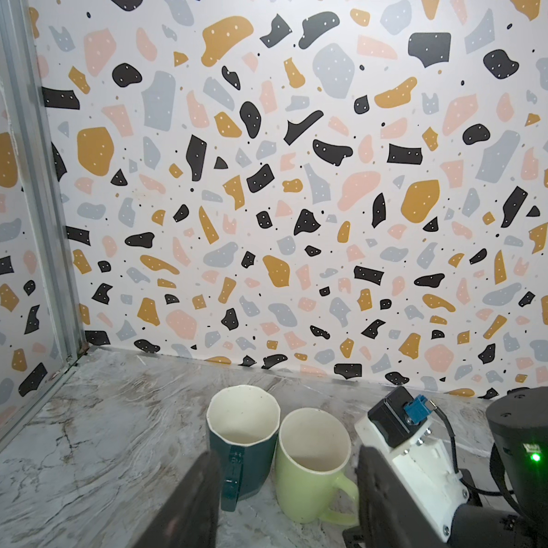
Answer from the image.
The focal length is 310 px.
[request] Suppose something hits the dark teal mug seen at <244, 410> on the side next to the handle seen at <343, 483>. Does the dark teal mug seen at <244, 410> move right or left in the image?
[reply] Left.
[request] Nudging the handle sideways with fingers on its right side in the camera's view: away from the gripper or toward the gripper?
[reply] Toward the gripper.
